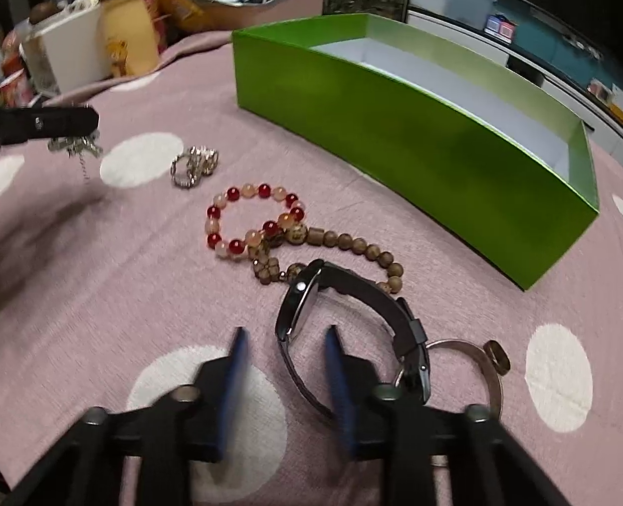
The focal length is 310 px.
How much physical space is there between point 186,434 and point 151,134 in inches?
9.51

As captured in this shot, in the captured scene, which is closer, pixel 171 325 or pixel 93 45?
pixel 171 325

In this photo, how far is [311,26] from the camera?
0.808 feet

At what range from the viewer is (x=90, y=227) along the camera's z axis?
0.161 m

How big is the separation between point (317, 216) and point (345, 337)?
7.4cm

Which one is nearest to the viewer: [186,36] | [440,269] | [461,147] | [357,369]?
[357,369]

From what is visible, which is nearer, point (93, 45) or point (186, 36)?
point (93, 45)

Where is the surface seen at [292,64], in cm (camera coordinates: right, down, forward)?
(-1.1, -12.8, 18.1)

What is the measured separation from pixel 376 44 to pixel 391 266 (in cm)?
31.0

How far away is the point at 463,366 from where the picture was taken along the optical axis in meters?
0.132

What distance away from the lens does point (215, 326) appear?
135 mm

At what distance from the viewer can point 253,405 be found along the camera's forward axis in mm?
116

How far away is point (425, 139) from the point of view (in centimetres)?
15.5

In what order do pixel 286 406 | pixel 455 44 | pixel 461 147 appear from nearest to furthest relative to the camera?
pixel 286 406, pixel 461 147, pixel 455 44

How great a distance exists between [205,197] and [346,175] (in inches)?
3.69

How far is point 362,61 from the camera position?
1.124 feet

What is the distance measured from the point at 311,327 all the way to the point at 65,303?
13.7 centimetres

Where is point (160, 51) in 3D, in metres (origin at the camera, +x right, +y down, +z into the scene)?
(-0.227, -0.318, 0.360)

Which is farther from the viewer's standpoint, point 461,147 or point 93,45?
point 93,45

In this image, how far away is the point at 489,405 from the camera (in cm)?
12.0

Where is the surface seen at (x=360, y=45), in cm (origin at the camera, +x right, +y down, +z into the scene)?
(6.7, -26.0, 31.9)

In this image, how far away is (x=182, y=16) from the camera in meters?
0.334

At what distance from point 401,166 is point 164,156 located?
0.169m
